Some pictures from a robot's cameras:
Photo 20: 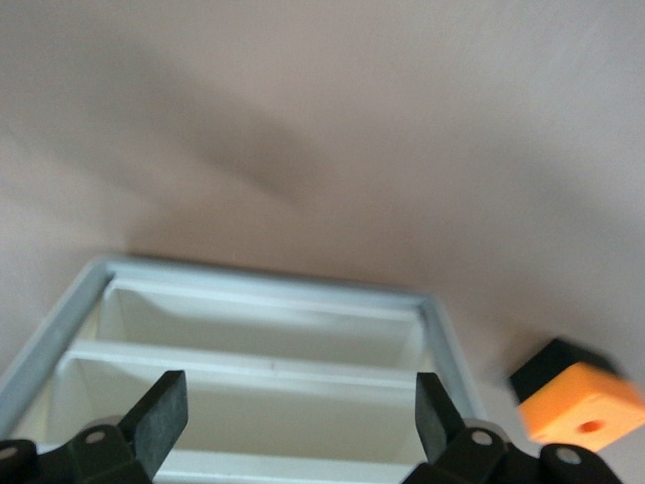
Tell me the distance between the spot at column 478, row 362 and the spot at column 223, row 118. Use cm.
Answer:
33.1 centimeters.
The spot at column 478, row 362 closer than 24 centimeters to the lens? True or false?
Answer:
False.
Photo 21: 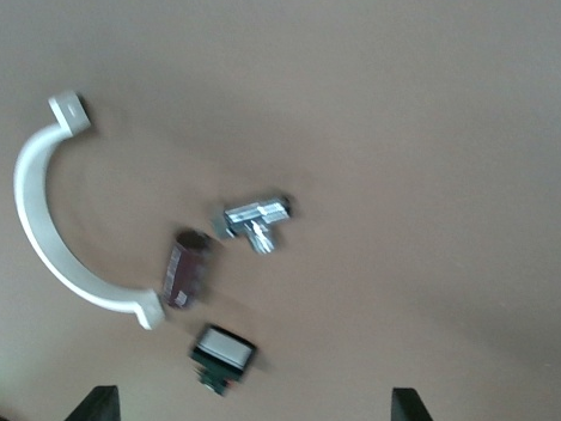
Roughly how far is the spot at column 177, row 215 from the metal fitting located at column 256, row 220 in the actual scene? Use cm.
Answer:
7.9 centimeters.
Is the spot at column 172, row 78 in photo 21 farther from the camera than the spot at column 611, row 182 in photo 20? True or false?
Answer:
True.
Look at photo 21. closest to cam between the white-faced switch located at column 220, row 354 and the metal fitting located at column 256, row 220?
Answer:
The metal fitting.
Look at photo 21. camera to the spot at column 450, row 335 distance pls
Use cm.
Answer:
34.3 centimeters.
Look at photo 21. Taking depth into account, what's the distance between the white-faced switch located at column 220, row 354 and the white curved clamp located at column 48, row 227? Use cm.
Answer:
19.2 centimeters.
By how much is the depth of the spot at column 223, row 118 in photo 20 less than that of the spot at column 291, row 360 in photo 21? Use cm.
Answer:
13.8 centimeters.
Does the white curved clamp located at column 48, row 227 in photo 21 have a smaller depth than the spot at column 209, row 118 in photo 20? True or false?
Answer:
False.
